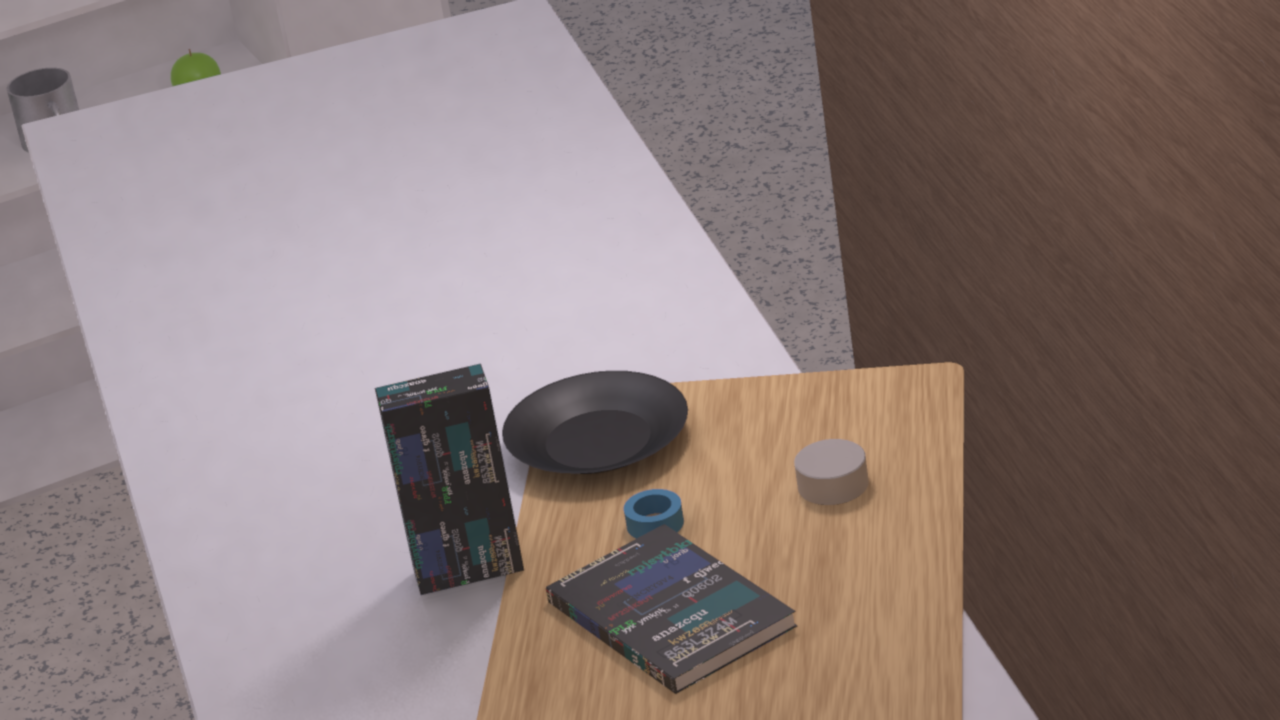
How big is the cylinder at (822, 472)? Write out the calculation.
Actual size ≈ 5.8 cm
Endpoints: (796, 476), (866, 467)
Size in the image = sqrt((866 - 796)^2 + (476 - 467)^2) = 71 px
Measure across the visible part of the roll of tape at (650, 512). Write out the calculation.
Actual size ≈ 4.6 cm
Endpoints: (625, 516), (681, 508)
Size in the image = sqrt((681 - 625)^2 + (516 - 508)^2) = 57 px
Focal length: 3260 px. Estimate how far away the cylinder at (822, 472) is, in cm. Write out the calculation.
Distance = focal length * actual size / size in the image = 3260 * 5.8 / 71 = 266.3 cm
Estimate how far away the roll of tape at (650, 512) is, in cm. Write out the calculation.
Distance = focal length * actual size / size in the image = 3260 * 4.6 / 57 = 263.1 cm
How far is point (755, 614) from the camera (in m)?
2.537
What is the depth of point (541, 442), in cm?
281.1
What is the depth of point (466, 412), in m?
2.574
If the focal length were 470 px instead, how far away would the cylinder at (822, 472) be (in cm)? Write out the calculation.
Distance = focal length * actual size / size in the image = 470 * 5.8 / 71 = 38.4 cm
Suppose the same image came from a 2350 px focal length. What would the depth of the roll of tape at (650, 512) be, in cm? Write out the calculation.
Distance = focal length * actual size / size in the image = 2350 * 4.6 / 57 = 189.6 cm
